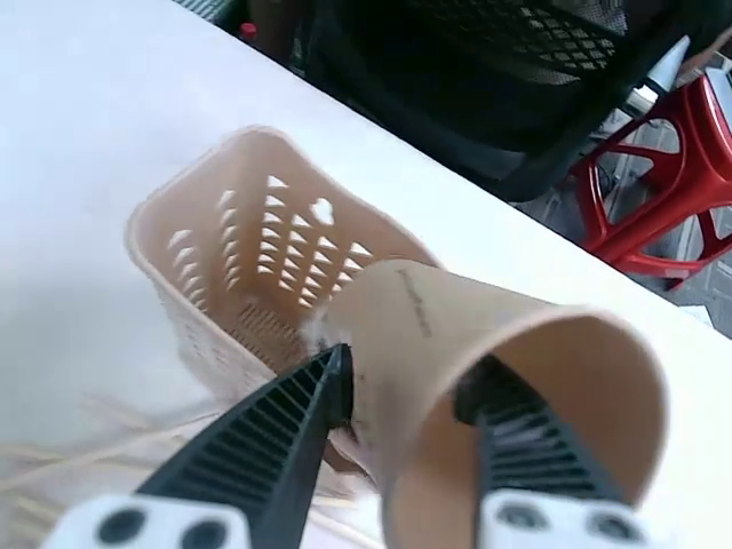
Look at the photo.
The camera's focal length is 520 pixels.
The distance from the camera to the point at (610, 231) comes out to 111.7 cm.
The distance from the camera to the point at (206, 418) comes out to 32.0 cm.
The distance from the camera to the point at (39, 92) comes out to 37.9 cm.
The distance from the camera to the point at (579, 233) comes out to 131.8 cm.
